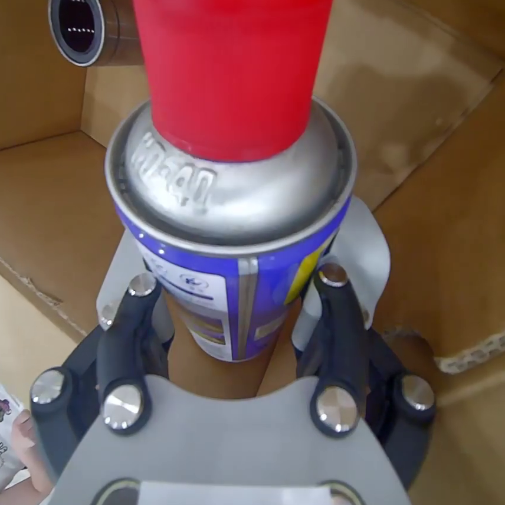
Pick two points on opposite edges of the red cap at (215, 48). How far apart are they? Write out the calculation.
True size ≈ 3.3 cm
Opposite edges: (143, 48), (321, 48)
Size in pixels = 321 − 143 = 178 px
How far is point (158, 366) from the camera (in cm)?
8.4
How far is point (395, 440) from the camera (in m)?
0.06
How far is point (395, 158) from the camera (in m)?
0.19
